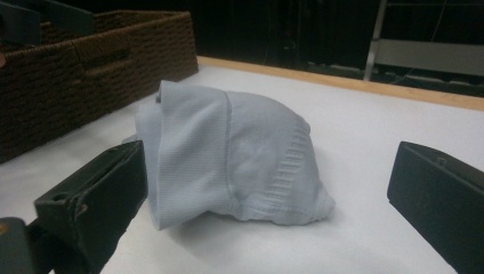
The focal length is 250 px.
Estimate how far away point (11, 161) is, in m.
0.321
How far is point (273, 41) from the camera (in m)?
1.684
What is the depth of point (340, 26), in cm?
191.1
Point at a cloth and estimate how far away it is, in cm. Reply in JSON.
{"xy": [240, 154], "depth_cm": 20.1}
